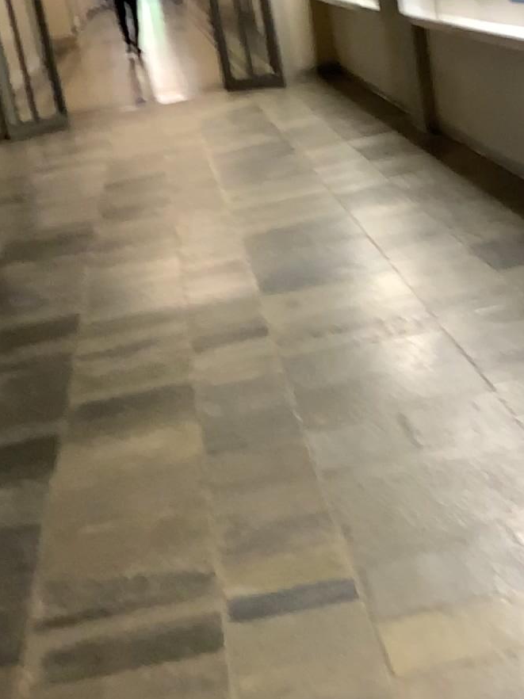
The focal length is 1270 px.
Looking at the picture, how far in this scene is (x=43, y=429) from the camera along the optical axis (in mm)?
4228

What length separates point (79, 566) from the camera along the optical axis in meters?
3.20

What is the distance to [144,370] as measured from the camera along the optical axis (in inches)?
181

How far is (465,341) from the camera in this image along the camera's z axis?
428 cm

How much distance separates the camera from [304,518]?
3236 millimetres

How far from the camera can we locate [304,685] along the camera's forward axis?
8.29 ft

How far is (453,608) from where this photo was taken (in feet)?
8.85

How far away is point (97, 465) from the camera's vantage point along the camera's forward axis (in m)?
3.84

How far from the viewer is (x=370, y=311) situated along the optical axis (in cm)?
475
